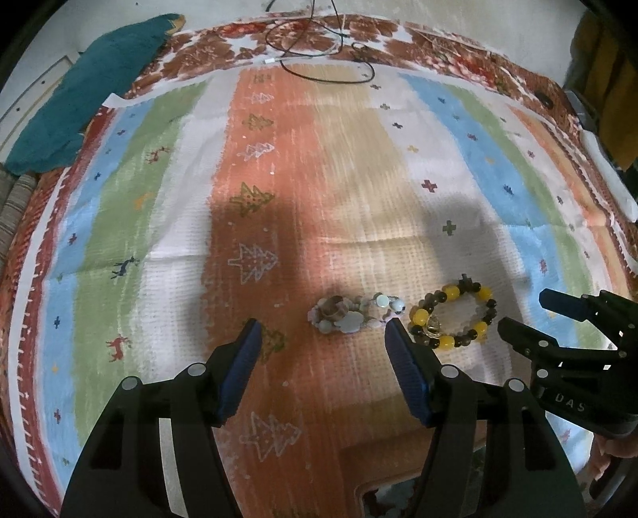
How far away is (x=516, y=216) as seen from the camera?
240 millimetres

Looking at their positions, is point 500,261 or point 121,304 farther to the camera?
point 500,261

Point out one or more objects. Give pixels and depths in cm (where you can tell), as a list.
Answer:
- yellow-and-dark bead bracelet (452, 316)
- black cable (319, 51)
- pale shell-and-bead bracelet (353, 314)
- striped cloth (351, 167): 25.1 cm
- teal cloth (87, 83)

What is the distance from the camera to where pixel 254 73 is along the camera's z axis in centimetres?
34.0

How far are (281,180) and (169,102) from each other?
0.33 m

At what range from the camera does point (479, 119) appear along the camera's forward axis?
0.35m

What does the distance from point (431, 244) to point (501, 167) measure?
8.79 inches

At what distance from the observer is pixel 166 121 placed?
0.28 metres

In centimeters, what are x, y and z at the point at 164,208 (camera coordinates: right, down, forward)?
(-16.6, -5.7, 21.3)

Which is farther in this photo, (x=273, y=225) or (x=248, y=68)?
(x=248, y=68)

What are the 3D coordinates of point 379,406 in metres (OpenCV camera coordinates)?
(0.042, 0.107, 0.157)

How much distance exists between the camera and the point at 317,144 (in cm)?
26.3

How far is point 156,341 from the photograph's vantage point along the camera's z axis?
0.16m

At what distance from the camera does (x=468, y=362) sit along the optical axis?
173mm

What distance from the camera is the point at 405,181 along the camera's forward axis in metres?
0.25

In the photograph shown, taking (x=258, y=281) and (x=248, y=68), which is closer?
(x=258, y=281)

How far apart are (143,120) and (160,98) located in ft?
0.25

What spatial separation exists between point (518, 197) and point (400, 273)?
24.2cm
